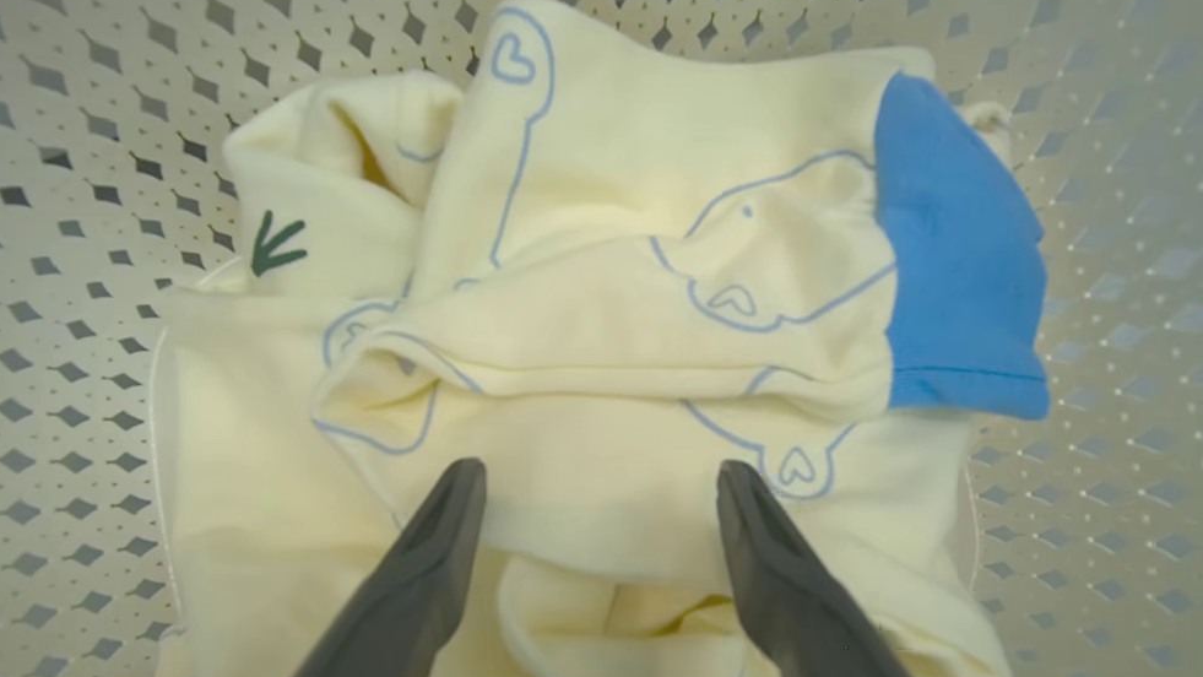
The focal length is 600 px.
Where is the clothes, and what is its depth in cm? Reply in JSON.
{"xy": [606, 332], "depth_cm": 11.2}
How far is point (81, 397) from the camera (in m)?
0.141
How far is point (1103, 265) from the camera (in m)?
0.131
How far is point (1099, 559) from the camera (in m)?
0.141
